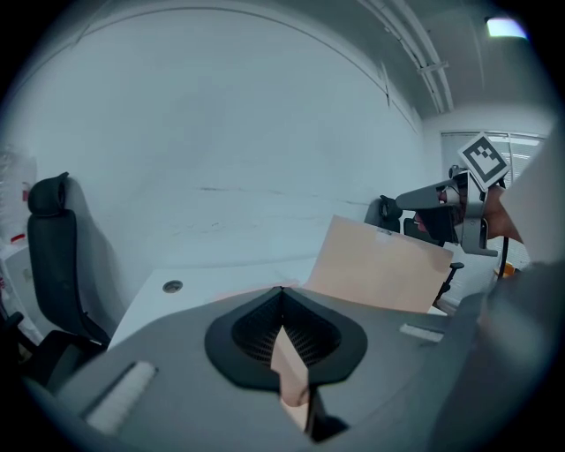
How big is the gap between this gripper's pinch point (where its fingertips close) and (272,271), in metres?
0.446

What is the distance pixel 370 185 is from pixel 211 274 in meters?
1.034

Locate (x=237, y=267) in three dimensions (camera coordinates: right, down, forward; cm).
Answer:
(-18.6, 18.4, 52.2)

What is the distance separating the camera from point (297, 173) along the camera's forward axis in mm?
565

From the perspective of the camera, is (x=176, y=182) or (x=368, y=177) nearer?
(x=176, y=182)

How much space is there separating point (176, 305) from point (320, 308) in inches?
16.31

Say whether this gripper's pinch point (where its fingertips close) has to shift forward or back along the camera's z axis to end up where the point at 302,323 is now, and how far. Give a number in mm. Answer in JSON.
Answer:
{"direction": "back", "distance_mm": 33}

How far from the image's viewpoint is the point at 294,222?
0.610 m

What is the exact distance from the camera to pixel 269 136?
483 millimetres

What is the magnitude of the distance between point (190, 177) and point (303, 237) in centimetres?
54.6

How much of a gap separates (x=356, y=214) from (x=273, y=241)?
56.4 cm

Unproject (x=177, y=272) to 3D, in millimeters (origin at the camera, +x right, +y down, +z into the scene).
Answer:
(-391, 187, 409)

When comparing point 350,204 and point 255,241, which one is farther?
point 350,204

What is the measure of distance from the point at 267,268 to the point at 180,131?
0.630m

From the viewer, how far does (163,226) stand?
39.5cm

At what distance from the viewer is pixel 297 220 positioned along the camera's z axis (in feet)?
2.020

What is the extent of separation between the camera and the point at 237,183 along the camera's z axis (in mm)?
478

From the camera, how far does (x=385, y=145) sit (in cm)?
80.5

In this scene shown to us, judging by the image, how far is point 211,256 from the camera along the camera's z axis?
489 millimetres

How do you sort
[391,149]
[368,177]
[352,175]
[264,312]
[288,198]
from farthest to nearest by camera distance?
[391,149]
[368,177]
[352,175]
[288,198]
[264,312]

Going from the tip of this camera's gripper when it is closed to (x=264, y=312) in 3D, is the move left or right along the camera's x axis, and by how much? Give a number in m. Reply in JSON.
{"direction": "left", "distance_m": 0.020}

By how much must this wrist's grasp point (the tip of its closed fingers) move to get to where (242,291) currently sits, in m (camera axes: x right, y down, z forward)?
(-0.135, 0.169, 0.280)

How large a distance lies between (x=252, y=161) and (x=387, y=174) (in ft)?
3.465

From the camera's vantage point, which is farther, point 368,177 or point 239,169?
point 368,177

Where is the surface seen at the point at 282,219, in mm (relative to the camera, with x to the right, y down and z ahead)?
(1, -15, 582)

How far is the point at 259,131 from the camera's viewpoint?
46.3cm

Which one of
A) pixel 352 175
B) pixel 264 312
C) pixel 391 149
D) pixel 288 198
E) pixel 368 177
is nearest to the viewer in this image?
pixel 264 312
